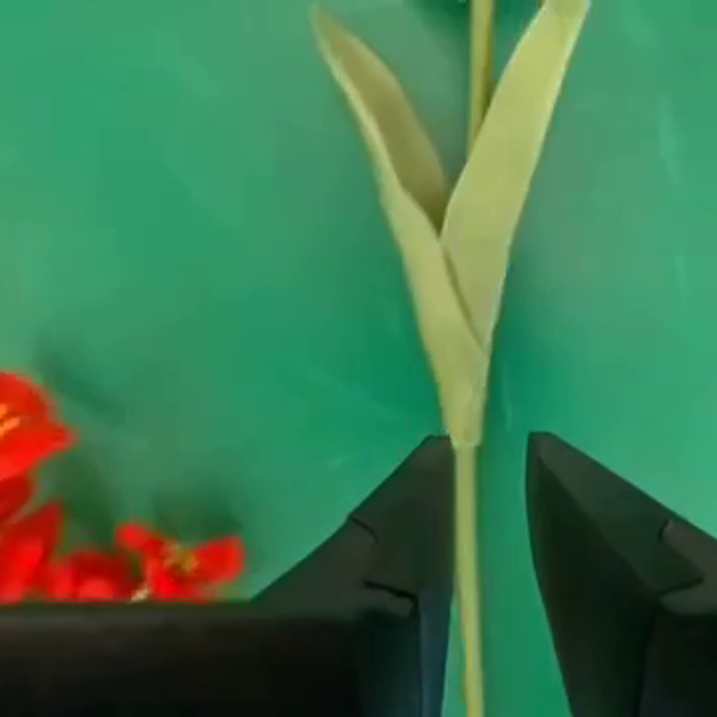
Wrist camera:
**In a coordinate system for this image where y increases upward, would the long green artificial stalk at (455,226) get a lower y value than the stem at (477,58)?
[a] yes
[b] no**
a

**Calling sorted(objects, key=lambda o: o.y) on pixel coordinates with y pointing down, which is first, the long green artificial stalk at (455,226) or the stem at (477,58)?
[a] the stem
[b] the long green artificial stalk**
a

